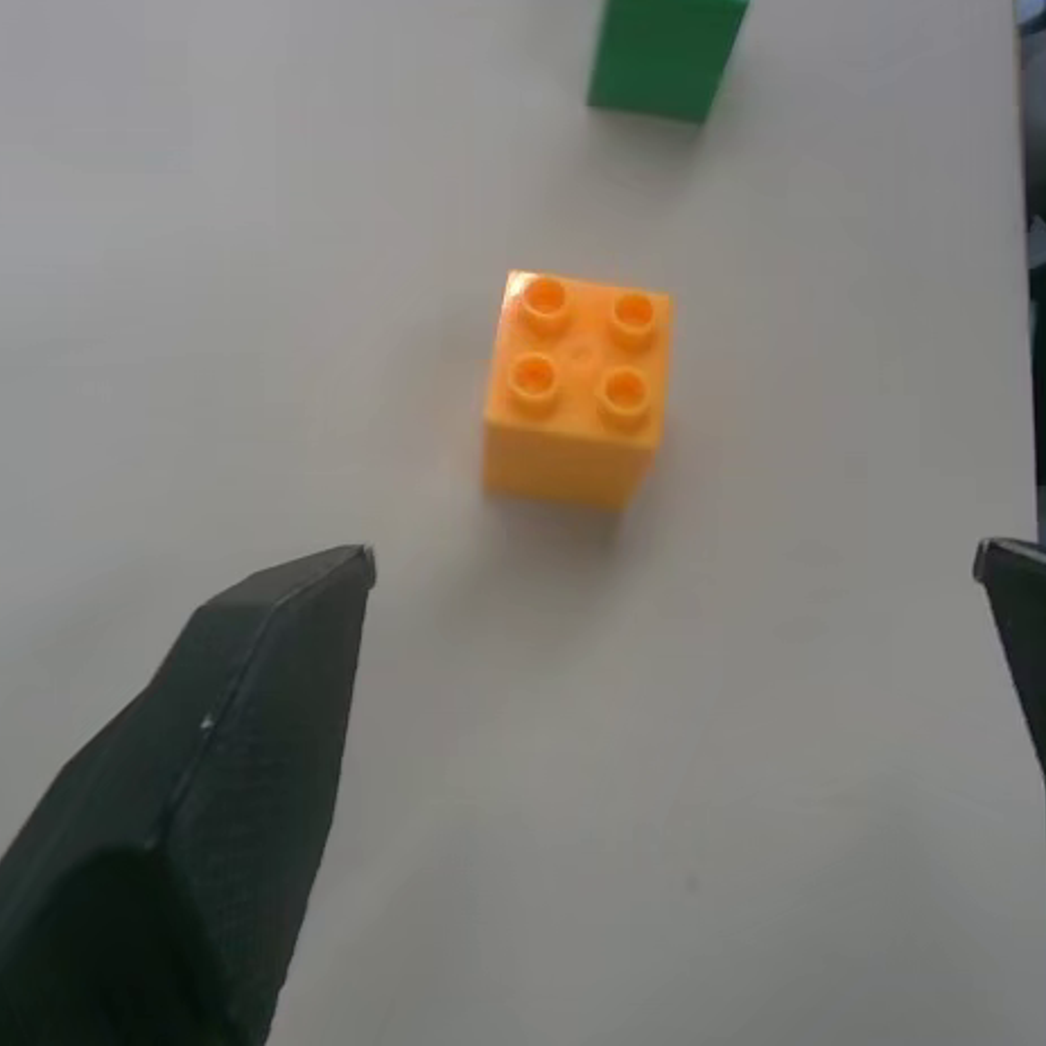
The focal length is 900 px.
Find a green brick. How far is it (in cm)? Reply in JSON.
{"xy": [672, 12], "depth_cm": 19.0}
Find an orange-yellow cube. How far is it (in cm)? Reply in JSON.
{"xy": [581, 351], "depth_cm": 16.0}
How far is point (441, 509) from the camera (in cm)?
18.2
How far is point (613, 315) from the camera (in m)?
0.161
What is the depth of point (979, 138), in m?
0.232
